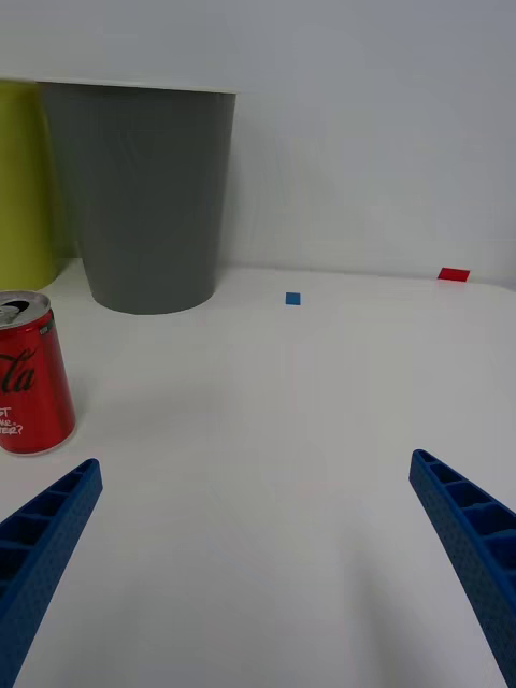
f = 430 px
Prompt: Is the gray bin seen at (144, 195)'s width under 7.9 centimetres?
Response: No

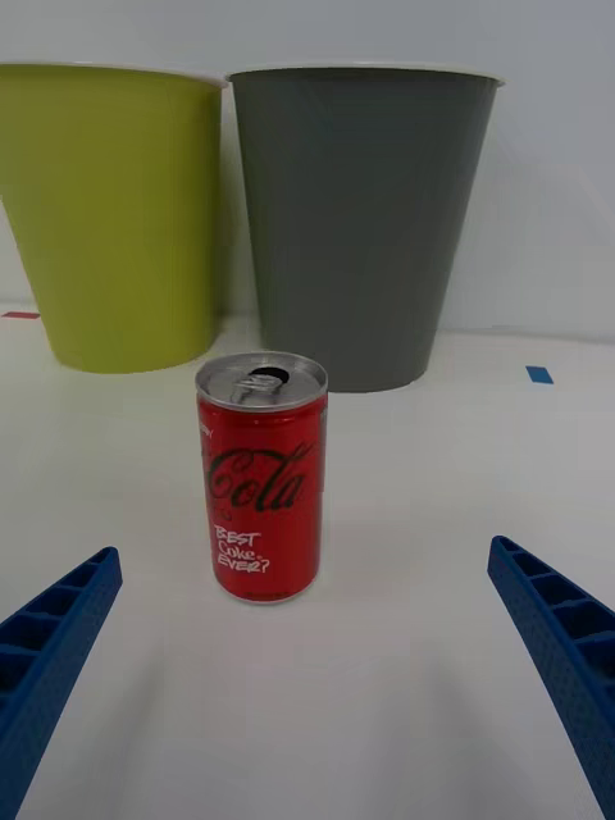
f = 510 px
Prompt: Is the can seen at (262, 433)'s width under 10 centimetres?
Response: Yes

